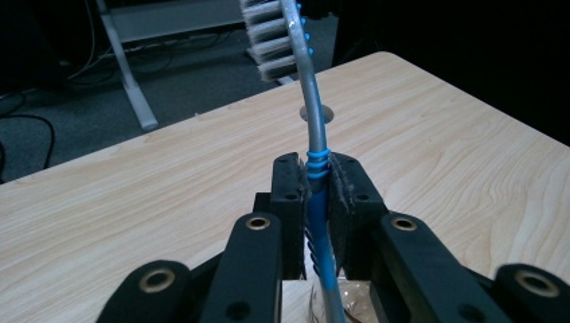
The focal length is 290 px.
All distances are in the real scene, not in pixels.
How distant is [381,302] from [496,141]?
43.3 centimetres

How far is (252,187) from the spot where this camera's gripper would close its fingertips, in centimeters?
21.7

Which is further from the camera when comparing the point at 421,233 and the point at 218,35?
the point at 218,35

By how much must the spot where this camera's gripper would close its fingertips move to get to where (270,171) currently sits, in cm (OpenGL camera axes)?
(-2.6, -0.6, -22.7)

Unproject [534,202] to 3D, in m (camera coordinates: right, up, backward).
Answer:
(0.287, -0.047, -0.330)

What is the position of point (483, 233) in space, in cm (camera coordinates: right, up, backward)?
(20.6, -7.5, -29.8)

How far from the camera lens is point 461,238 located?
292 millimetres

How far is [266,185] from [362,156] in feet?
0.419

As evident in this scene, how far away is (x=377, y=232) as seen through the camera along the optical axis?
2.87 inches

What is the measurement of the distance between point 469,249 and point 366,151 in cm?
15.4

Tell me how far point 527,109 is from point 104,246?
97.9 centimetres

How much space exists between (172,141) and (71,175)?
0.112m

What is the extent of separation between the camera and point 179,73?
162.3cm

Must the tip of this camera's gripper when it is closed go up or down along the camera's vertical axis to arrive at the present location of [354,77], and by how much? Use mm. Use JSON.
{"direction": "up", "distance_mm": 148}

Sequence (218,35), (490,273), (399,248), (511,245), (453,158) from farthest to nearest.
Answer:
(218,35)
(453,158)
(511,245)
(490,273)
(399,248)

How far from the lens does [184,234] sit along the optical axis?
0.918 feet

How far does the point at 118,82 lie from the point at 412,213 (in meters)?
1.664

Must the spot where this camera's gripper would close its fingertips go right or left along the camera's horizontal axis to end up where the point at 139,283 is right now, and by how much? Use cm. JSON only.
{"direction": "left", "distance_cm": 3.8}

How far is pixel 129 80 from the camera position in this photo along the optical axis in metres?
1.438

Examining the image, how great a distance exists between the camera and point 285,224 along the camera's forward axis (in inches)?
3.09

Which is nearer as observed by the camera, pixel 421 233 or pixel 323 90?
pixel 421 233

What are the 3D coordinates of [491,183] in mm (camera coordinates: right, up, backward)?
(248, -27, -345)

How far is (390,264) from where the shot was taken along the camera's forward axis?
0.064m

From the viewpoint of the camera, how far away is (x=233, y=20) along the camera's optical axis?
1.512 metres

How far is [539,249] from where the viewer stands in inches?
11.38

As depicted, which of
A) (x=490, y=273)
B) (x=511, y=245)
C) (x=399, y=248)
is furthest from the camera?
(x=511, y=245)

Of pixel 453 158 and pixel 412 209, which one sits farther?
pixel 453 158
